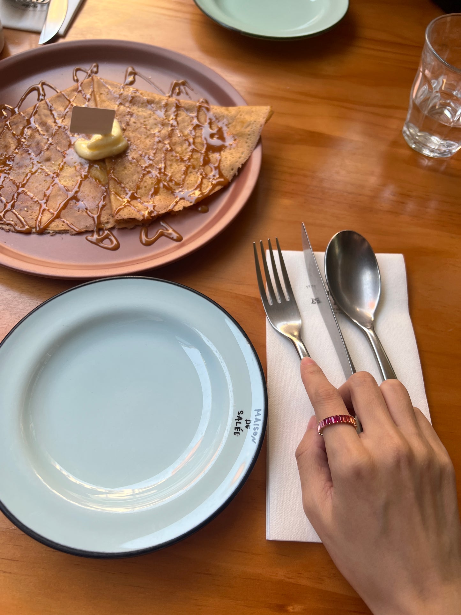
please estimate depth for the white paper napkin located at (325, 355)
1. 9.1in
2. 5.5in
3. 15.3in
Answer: 3
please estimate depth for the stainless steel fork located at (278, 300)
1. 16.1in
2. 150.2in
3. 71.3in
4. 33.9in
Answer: 1
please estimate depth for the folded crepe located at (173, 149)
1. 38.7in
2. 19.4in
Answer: 2
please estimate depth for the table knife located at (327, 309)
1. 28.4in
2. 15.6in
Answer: 2
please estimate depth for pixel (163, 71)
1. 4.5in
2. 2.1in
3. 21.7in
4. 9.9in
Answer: 3
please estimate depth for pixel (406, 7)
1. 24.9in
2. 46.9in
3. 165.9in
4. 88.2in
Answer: 1
